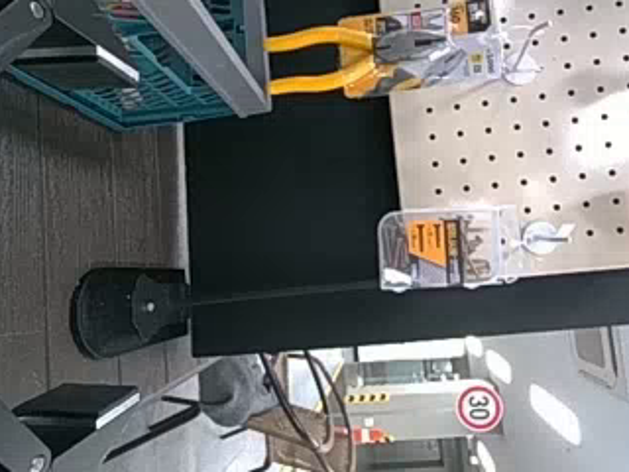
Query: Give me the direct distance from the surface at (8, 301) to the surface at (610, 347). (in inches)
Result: approximately 152.2 inches
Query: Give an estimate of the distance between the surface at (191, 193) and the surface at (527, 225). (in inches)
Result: approximately 15.2 inches
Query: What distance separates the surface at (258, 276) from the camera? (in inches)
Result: approximately 19.9 inches
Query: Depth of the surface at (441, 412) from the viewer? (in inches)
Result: approximately 182.3 inches
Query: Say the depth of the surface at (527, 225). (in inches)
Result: approximately 16.5 inches
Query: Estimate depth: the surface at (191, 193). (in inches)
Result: approximately 21.0 inches
